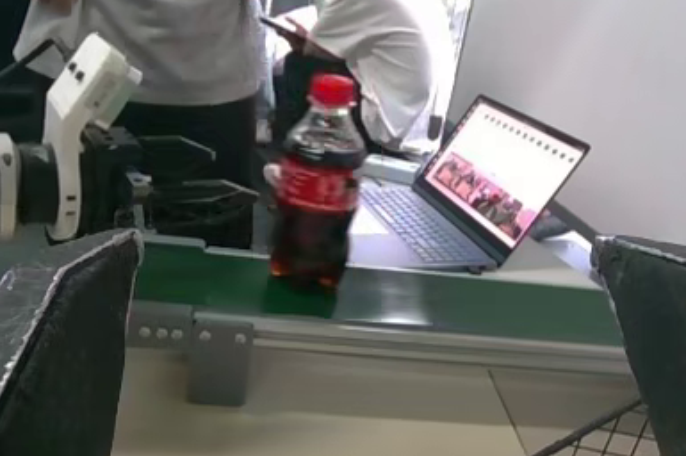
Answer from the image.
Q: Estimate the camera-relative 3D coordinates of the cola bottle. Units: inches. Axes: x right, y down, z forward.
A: (0.1, 0.5, 19.9)
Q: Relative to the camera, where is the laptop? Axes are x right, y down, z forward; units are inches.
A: (11.1, 1.9, 49.3)
